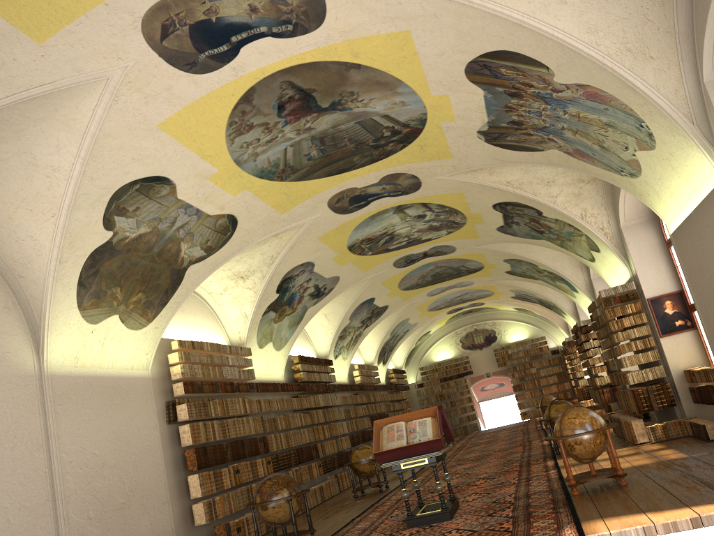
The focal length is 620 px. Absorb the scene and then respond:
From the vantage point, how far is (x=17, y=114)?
8.38 metres

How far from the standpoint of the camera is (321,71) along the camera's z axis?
9941 millimetres

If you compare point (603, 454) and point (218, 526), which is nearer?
point (218, 526)

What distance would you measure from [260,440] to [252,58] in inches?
428

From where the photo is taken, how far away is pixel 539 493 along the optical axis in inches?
445

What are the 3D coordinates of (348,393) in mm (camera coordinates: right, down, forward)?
(-368, 5208, 28368)

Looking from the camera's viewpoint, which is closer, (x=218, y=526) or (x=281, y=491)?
(x=281, y=491)

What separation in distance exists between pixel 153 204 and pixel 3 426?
14.7 feet

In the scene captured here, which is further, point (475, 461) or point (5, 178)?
point (475, 461)

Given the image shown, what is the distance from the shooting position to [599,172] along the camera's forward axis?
1208 cm

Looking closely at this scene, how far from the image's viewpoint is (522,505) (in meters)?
10.5

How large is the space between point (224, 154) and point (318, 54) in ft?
9.73

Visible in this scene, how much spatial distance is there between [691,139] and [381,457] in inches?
278

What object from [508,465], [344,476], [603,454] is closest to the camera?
[603,454]

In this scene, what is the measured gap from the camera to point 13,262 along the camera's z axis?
10487 millimetres

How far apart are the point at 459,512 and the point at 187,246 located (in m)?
7.70

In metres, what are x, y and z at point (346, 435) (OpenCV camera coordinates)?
(-0.43, 6.22, 24.76)

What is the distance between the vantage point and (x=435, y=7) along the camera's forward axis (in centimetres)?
835

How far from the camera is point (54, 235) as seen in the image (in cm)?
1021

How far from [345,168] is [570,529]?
8.71 metres

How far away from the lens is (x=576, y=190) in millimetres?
15502

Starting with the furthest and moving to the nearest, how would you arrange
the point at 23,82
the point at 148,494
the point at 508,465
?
1. the point at 508,465
2. the point at 148,494
3. the point at 23,82

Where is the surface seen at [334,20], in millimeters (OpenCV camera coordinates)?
(-319, -3648, 8690)
